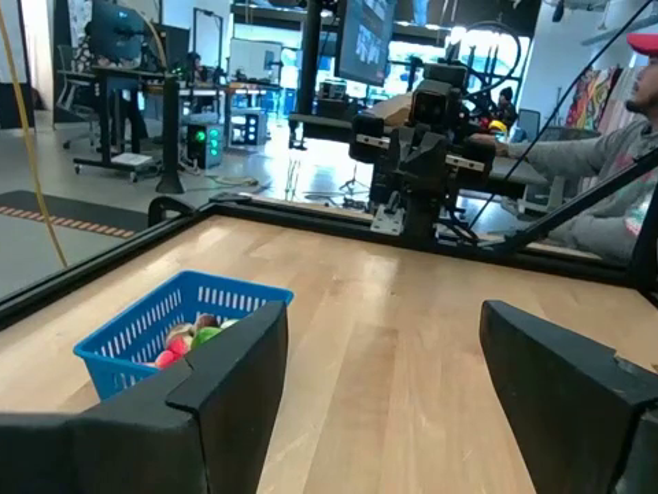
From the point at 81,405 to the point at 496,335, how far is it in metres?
0.331

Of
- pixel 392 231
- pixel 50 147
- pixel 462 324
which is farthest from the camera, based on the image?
pixel 50 147

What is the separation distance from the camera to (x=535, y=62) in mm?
4089

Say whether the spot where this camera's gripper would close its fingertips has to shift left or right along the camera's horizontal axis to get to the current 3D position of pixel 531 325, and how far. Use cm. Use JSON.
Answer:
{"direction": "right", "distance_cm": 2.6}

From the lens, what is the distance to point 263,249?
0.664 metres

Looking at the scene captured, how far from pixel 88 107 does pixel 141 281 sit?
14.061ft

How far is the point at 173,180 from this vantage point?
3749 mm

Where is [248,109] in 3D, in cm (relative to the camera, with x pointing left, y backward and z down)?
(84.0, -472.0, -144.9)

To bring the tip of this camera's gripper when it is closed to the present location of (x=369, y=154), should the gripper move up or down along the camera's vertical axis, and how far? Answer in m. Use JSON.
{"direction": "up", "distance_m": 0.146}

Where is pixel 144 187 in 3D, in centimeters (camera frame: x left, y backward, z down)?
(160.4, -393.0, -52.0)

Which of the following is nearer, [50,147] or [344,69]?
[344,69]

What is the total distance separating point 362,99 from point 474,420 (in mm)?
1265

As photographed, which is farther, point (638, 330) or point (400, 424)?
point (638, 330)

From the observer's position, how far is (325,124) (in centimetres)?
132.1

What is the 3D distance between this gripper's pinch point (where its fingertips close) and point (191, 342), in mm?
295

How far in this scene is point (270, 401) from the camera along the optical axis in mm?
90

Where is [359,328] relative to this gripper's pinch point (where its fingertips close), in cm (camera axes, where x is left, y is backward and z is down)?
(-2.0, -37.0, 6.8)

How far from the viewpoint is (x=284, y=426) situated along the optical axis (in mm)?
329

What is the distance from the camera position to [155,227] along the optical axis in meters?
0.654

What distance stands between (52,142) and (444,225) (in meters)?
5.510

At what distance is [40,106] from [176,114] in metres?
2.444

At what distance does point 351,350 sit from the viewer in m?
0.436

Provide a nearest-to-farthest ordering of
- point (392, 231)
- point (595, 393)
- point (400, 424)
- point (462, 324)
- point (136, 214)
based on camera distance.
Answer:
point (595, 393)
point (400, 424)
point (462, 324)
point (392, 231)
point (136, 214)

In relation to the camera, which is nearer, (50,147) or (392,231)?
(392,231)

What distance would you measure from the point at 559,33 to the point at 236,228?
4.432 metres

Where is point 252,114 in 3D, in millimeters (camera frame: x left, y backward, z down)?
(795, -4713, -1390)

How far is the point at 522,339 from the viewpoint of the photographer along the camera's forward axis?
8.5 cm
